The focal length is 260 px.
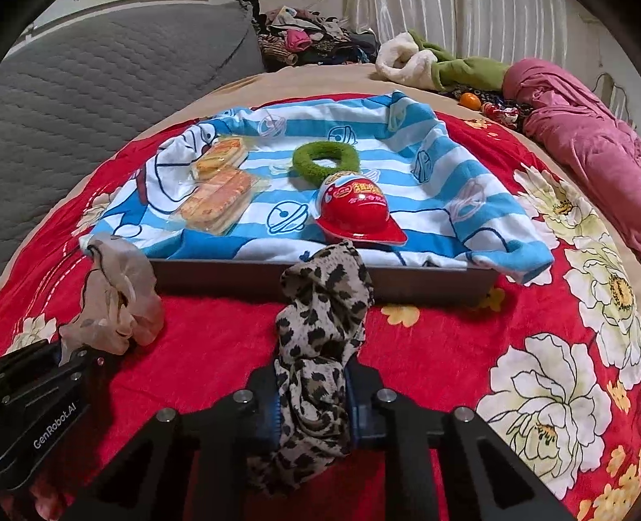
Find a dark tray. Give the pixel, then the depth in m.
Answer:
[430,285], 0.130 m

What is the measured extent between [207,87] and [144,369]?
1.165 m

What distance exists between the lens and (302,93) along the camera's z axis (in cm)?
55.8

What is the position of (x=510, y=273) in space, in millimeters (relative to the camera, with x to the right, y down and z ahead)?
(99, 5, 107)

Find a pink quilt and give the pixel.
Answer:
[590, 139]

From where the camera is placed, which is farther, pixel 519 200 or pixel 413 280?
pixel 519 200

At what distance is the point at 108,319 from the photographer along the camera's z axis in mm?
100

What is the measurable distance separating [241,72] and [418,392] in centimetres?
149.9

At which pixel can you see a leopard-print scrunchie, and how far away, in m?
(323, 315), 0.096 m

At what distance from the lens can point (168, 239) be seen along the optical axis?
0.476 ft

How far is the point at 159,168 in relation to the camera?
0.724 ft

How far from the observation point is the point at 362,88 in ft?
1.959

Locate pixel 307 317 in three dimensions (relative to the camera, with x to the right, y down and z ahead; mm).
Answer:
(-5, 22, 97)

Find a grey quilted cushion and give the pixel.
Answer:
(88, 93)

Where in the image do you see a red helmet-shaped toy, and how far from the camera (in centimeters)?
[360, 214], 14.5 centimeters

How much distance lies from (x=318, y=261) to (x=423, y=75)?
87.0 centimetres

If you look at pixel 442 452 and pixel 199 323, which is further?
pixel 199 323

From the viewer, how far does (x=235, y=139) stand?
0.272 metres

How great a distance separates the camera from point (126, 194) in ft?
0.628

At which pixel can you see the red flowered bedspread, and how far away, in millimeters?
(444, 344), 122 millimeters

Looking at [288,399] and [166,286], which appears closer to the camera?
[288,399]

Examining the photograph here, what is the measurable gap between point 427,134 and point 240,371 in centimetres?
27.0

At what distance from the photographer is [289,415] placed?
0.257 feet
